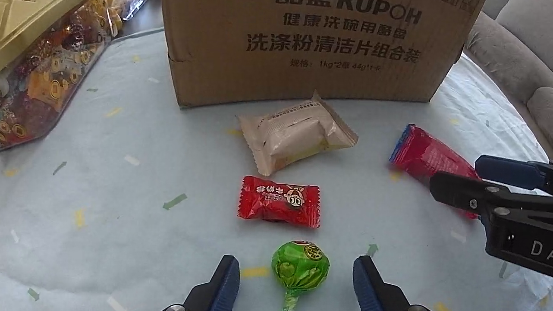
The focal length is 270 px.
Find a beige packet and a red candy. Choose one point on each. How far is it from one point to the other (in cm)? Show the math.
Beige packet: at (296, 139), depth ≈ 14.8 cm
Red candy: at (280, 202), depth ≈ 13.5 cm
Difference across the image ≈ 3.6 cm
Depth difference = 14.8 - 13.5 = 1.3 cm
Distance = sqrt(difference across the image^2 + depth difference^2) = sqrt(3.6^2 + 1.3^2) = 3.8 cm
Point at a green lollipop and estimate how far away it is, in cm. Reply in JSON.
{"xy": [300, 268], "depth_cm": 10.9}
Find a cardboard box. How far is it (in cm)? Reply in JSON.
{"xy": [321, 13], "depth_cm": 13.6}
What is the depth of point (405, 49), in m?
0.168
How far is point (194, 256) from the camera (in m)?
0.126
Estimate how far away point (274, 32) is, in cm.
14.3
